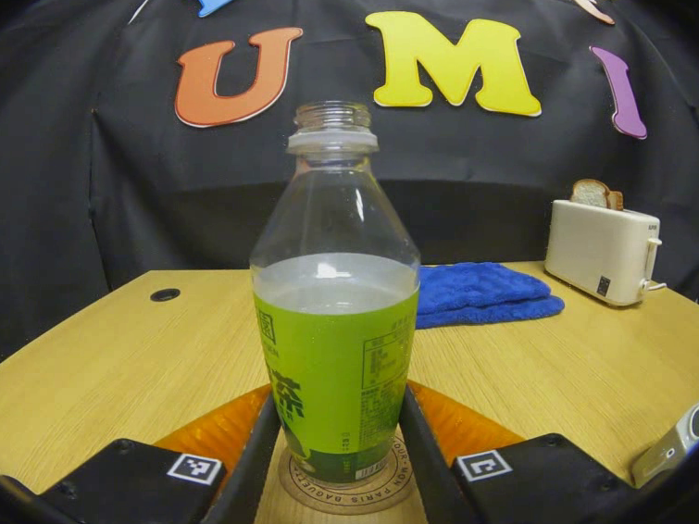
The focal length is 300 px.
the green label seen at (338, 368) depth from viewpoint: 8.5 cm
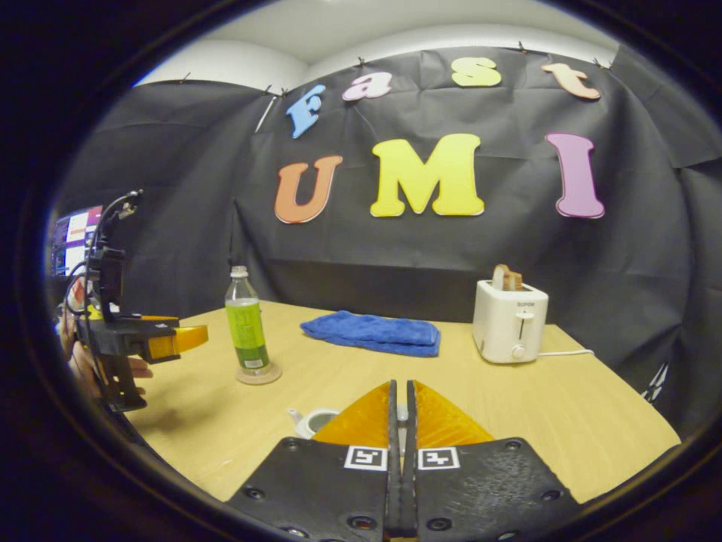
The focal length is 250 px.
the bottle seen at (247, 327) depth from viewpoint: 37.0 cm
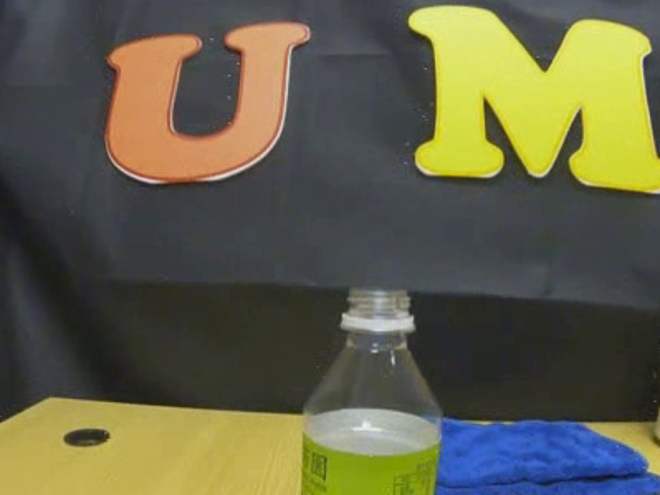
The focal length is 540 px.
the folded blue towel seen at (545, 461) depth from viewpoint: 40.5 cm
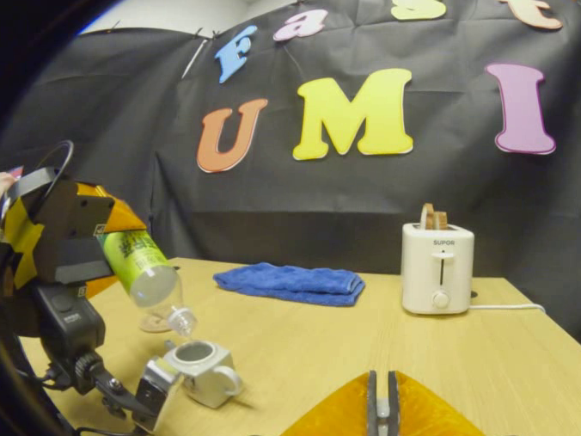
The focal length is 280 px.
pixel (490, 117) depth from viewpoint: 49.1 cm
